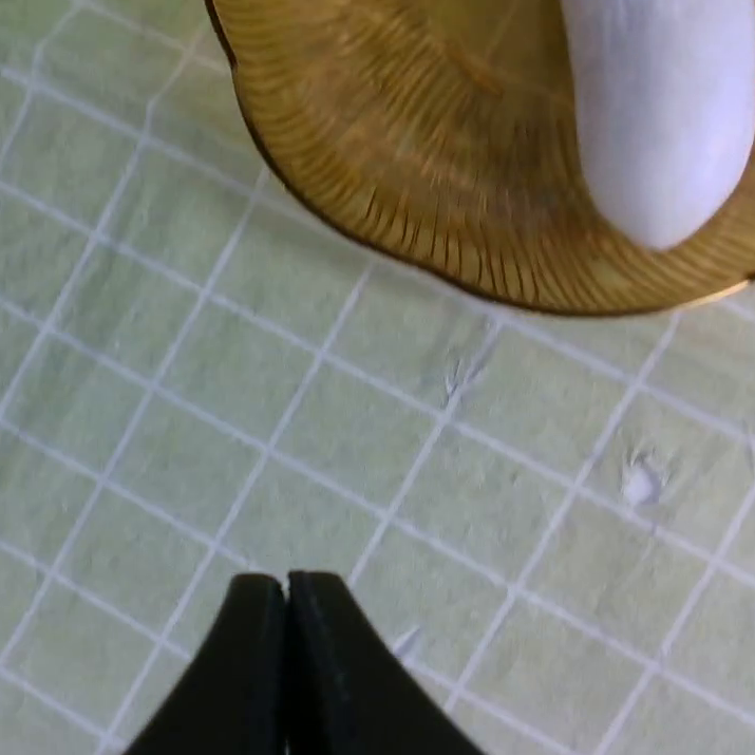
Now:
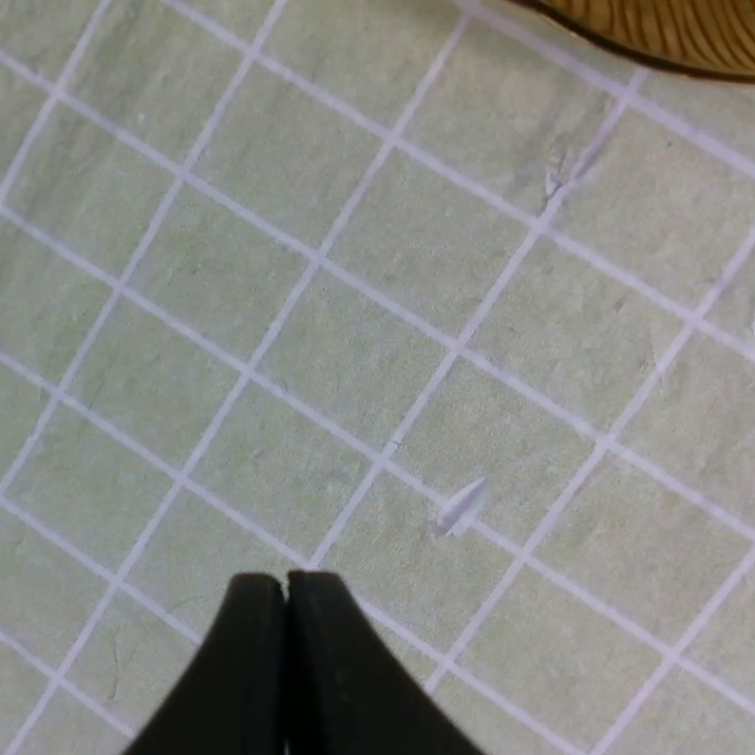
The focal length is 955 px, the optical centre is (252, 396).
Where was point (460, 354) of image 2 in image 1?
[391, 522]
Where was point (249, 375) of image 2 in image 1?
[216, 548]
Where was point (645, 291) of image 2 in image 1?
[533, 466]
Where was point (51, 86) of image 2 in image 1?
[41, 323]
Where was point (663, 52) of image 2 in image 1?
[520, 293]
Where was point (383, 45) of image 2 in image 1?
[309, 280]
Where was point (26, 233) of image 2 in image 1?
[22, 441]
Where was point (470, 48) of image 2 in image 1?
[377, 284]
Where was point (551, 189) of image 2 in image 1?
[451, 389]
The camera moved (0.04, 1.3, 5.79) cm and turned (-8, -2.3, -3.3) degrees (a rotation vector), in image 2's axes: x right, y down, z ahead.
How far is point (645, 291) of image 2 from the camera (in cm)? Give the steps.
In image 1: (533, 466)
Lens distortion: small
Corrected for the turn = (533, 466) rotated by (8, 2.3, 3.3) degrees = (574, 350)
Disparity in x = 574 - 645 = -71 px
Pixels from centre = 574 - 252 = 322 px
Depth = (focal length × move right - pixels from centre × move ahead) / disparity = (955 × 0.04 - 322 × 5.79) / (-71) = (38.2 - 1864.38) / (-71) = -1826.18 / (-71) = 25.7 cm
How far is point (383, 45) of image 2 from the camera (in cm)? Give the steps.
In image 1: (309, 280)
Lens distortion: small
Corrected for the turn = (309, 280) rotated by (8, 2.3, 3.3) degrees = (360, 146)
Disparity in y = 146 - 45 = 101 px
Pixels from centre = 146 - 396 = -250 px
Depth = (focal length × move down - pixels from centre × move ahead) / disparity = (955 × 1.3 - (-250) × 5.79) / 101 = (1241.5 - (-1447.5)) / 101 = 2689 / 101 = 26.6 cm
